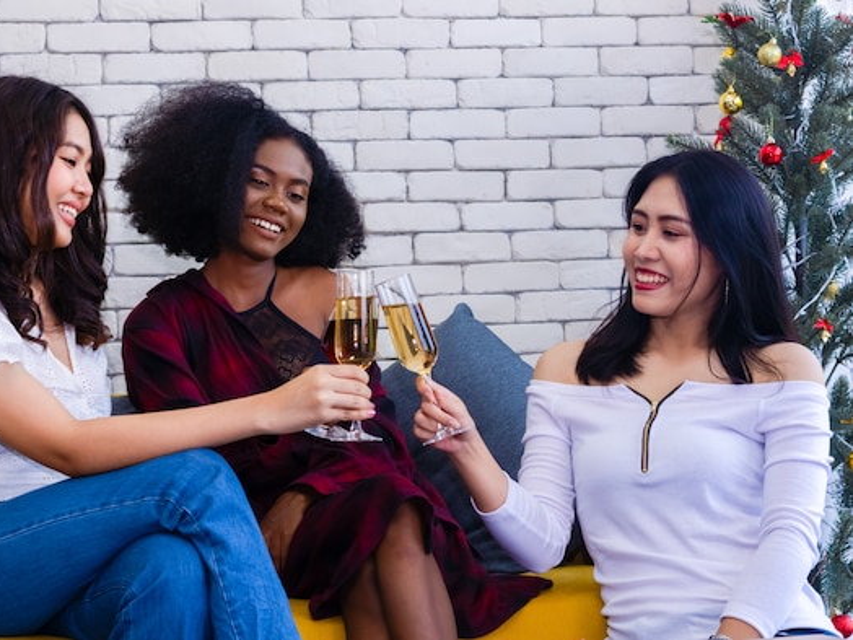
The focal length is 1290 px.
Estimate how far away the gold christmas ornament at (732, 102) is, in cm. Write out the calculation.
Endpoints: (722, 92), (737, 113)
Real size ≈ 5.7 cm
Apparent size = √((737 - 722)² + (113 - 92)²) = 26 px
Depth = focal length · real size / apparent size = 1290 · 5.7 / 26 = 282.8 cm
